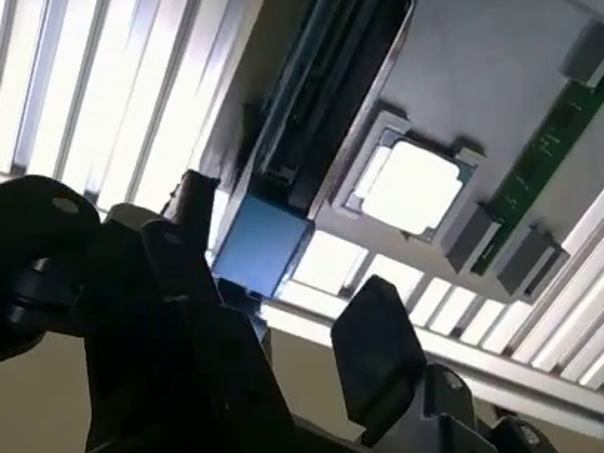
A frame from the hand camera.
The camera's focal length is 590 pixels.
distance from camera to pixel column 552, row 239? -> The depth is 0.330 m.
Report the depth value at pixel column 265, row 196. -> About 0.158 m.
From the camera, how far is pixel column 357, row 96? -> Around 0.150 m.
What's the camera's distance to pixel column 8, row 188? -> Depth: 0.098 m.
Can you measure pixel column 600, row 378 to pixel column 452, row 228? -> They're about 0.169 m apart.
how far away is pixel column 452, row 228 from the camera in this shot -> It's 0.330 m away.
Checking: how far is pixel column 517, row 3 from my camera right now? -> It's 0.287 m away.
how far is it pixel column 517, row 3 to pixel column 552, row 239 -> 0.124 m or so.
